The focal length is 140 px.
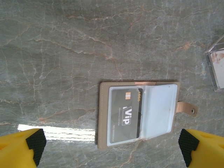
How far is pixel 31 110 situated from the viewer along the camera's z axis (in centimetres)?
16.8

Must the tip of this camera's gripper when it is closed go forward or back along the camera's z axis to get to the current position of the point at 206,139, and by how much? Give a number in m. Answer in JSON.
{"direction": "back", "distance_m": 0.020}

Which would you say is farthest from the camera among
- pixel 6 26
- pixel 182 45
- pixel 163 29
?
pixel 182 45

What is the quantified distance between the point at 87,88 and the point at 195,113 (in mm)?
190

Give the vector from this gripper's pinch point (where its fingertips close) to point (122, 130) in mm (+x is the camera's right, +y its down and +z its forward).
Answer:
(18, 38, 124)

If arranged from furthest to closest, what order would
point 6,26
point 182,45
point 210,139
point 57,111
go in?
point 182,45 > point 57,111 > point 6,26 > point 210,139

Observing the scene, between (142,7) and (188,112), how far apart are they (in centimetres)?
20.1

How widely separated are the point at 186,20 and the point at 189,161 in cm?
24.4

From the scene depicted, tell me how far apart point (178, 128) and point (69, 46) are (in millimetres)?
265

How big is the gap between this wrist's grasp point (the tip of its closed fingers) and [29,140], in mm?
50

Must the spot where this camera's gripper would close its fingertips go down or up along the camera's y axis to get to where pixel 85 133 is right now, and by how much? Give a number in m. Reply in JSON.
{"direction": "down", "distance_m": 0.039}

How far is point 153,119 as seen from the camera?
236 millimetres

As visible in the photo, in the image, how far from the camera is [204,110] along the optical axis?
31.2cm

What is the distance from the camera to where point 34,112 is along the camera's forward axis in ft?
0.558

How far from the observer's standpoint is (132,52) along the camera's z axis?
8.30 inches

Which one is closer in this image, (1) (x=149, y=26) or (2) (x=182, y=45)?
(1) (x=149, y=26)

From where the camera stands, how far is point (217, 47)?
0.277m

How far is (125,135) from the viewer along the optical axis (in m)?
0.221

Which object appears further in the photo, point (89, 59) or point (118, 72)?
point (118, 72)

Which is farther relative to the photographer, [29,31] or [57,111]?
[57,111]

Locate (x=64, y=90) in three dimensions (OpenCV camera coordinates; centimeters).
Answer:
(-6.1, 0.8, 18.0)

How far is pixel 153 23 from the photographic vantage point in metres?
0.217

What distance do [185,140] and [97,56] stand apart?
0.143 m

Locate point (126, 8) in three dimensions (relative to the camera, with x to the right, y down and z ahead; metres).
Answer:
(0.023, -0.108, 0.195)

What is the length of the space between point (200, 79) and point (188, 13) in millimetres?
133

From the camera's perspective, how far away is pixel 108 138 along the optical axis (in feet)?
0.691

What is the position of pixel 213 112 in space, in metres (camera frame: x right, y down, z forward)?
(0.248, 0.069, 0.329)
